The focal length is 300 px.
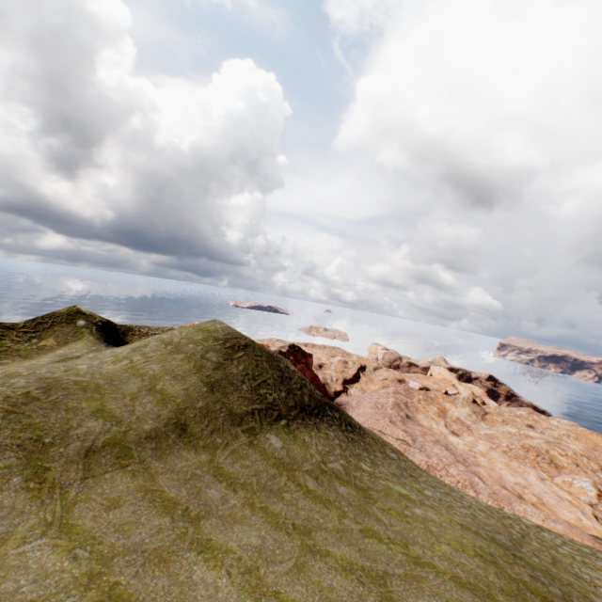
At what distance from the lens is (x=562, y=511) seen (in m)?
26.2

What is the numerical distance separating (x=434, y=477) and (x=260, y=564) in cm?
2264

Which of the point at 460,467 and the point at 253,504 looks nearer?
the point at 253,504

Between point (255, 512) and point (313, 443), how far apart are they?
762 centimetres

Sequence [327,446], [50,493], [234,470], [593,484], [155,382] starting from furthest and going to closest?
[593,484] → [327,446] → [155,382] → [234,470] → [50,493]

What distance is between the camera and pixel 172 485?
490 inches

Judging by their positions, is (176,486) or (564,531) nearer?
(176,486)

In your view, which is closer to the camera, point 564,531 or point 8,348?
point 564,531

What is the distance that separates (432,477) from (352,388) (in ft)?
106

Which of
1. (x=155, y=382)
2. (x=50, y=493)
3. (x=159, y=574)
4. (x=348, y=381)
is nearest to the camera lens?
(x=159, y=574)

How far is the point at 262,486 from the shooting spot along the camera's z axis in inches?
555

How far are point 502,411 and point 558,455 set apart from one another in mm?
27337

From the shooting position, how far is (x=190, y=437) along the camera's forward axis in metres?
15.7

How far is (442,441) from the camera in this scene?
34.5m

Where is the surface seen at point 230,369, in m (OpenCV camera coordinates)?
(-5.00, 4.86, 21.47)

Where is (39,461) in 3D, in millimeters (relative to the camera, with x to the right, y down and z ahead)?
(-9912, 6090, 11430)

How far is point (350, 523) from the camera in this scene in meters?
13.1

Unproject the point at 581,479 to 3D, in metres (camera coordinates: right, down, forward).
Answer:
(28.42, 18.04, 30.47)

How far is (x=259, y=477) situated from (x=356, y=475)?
6.80 m

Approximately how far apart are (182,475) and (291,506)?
4976mm

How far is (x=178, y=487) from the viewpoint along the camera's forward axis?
12438 mm

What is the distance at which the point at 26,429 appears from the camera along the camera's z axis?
12.4m

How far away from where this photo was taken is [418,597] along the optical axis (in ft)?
31.2
